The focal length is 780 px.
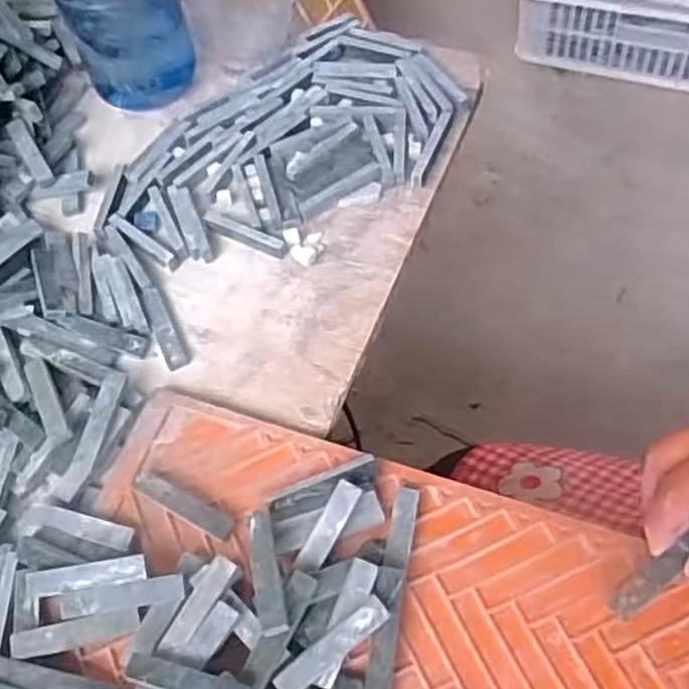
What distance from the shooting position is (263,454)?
437 mm

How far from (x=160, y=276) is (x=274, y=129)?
0.442 feet

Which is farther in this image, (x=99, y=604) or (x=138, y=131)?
(x=138, y=131)

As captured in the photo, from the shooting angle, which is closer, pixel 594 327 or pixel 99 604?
pixel 99 604

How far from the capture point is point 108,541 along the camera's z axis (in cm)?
40.6

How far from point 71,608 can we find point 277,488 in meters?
0.122

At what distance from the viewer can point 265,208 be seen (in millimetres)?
521

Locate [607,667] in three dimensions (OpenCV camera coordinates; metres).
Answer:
(0.126, 0.157, 0.378)

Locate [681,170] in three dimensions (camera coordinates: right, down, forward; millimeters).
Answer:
(455, -234, 1099)

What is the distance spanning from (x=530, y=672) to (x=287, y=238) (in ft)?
0.960

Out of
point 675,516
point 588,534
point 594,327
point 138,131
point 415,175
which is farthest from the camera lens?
point 594,327

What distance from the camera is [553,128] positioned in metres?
1.162

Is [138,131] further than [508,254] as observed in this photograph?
No

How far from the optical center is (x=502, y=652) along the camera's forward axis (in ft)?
1.260

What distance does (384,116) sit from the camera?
553 mm

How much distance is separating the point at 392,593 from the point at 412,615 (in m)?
0.025

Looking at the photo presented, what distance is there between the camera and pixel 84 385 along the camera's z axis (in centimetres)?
46.6

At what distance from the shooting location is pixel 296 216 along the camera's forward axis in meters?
0.520

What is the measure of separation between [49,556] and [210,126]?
319 mm

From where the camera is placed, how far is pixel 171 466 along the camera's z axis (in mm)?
433

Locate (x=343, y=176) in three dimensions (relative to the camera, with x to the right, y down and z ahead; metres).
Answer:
(-0.002, -0.111, 0.528)

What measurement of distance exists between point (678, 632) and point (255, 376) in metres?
0.262

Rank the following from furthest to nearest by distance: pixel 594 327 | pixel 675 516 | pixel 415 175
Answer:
pixel 594 327
pixel 415 175
pixel 675 516
